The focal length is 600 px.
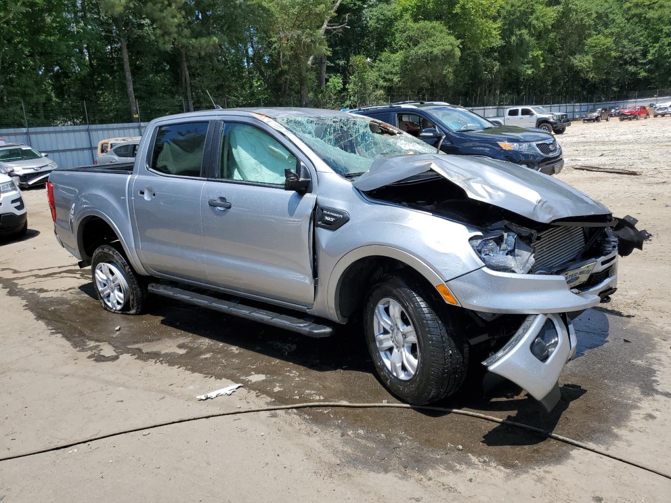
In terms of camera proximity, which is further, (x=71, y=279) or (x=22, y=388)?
(x=71, y=279)

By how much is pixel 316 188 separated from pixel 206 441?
70.0 inches

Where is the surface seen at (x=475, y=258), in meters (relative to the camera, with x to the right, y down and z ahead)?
(0.78, 0.04, 3.32)

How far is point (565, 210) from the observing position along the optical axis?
143 inches

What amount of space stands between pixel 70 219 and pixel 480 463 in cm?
478

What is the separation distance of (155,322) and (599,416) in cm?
398

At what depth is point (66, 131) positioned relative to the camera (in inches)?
1029

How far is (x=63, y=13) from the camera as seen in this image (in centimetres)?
3095

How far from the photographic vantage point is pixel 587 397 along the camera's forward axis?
151 inches

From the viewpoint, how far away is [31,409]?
13.3 feet

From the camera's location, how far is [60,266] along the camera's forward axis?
8.30 metres

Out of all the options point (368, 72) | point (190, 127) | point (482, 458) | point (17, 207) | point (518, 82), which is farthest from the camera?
point (518, 82)

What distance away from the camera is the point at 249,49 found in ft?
130

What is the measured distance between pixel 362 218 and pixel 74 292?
4.56 meters

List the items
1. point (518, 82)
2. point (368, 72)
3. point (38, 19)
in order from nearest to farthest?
1. point (38, 19)
2. point (368, 72)
3. point (518, 82)

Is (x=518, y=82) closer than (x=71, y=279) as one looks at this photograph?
No

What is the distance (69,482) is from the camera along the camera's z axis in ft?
10.5

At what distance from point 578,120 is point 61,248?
199ft

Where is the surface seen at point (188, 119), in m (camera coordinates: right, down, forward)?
(-1.26, -1.14, 5.14)

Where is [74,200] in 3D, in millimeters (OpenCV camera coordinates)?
(-2645, -512, 6027)

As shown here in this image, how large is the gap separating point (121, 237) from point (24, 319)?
1.50 meters

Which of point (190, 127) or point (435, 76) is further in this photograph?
point (435, 76)

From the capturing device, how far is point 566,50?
62.7 metres
